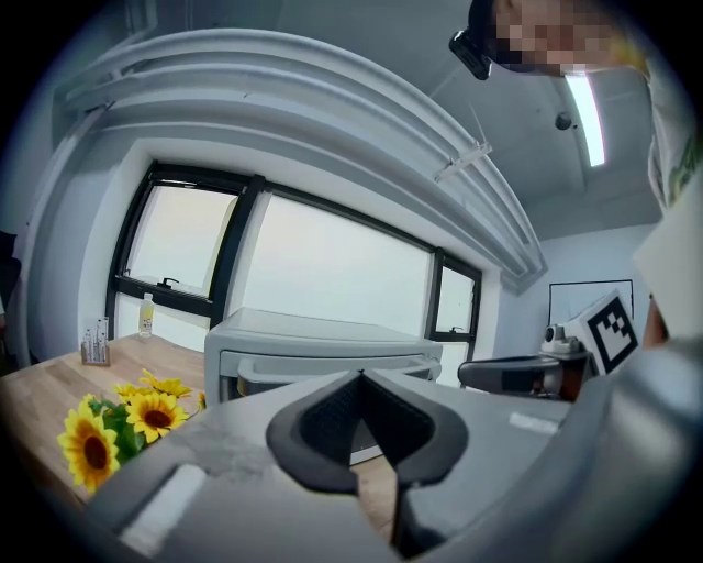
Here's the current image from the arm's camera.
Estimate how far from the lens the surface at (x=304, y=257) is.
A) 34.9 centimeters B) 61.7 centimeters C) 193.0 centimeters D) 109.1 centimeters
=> D
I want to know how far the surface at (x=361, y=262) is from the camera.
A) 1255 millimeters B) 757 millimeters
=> A
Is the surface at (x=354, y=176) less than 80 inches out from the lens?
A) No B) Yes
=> B
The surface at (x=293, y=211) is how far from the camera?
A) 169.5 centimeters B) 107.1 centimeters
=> B
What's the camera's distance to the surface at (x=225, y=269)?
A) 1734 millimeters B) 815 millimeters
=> B
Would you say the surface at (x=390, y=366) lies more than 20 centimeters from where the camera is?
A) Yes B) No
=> A
